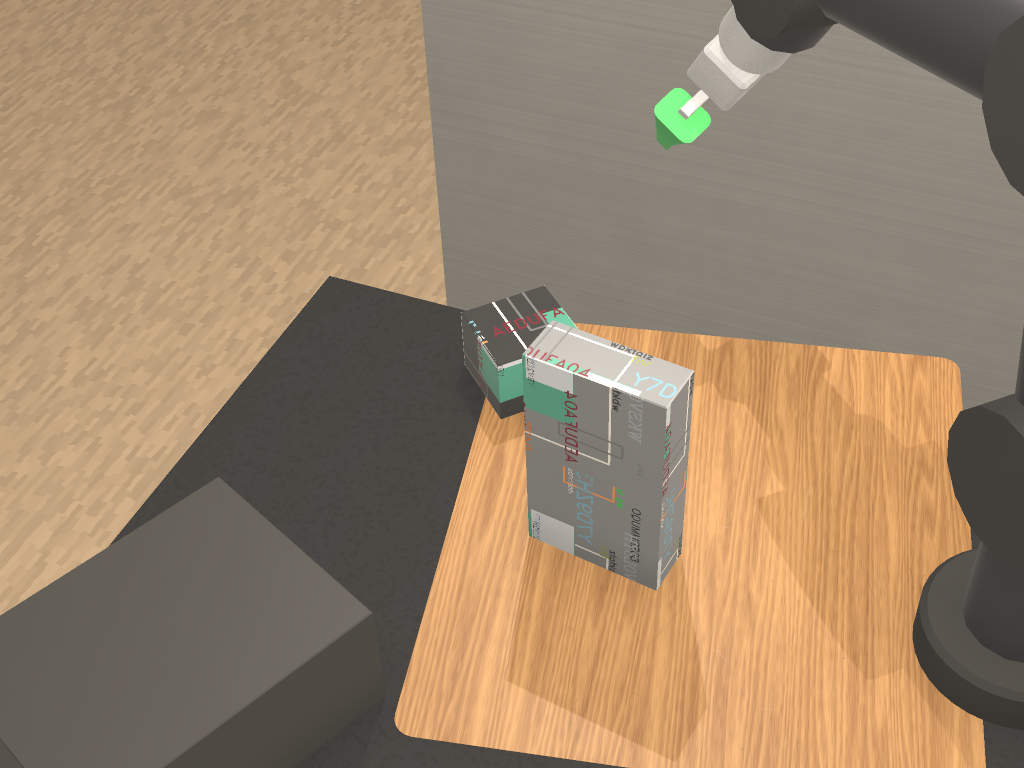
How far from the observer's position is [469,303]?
1453 millimetres

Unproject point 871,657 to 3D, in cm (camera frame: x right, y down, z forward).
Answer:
(22.3, 17.0, 88.0)

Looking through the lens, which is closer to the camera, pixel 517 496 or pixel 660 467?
pixel 660 467

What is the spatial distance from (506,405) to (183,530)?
0.27 meters

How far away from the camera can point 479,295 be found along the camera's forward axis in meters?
1.44

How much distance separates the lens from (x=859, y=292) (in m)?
1.25

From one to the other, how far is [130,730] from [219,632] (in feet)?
0.24

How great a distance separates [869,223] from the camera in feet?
3.92

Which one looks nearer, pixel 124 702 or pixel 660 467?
pixel 124 702

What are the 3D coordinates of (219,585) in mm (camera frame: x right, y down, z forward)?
(-172, 118, 833)

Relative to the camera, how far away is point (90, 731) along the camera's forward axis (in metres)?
0.76

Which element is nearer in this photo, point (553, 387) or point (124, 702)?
point (124, 702)

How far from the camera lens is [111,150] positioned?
9.605 feet

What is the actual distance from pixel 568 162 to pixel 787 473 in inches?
16.34

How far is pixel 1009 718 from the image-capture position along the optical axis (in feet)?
2.72

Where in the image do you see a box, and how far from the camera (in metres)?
[606, 451], 0.862 metres

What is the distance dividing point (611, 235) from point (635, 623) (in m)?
0.51

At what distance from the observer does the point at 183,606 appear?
82.3cm
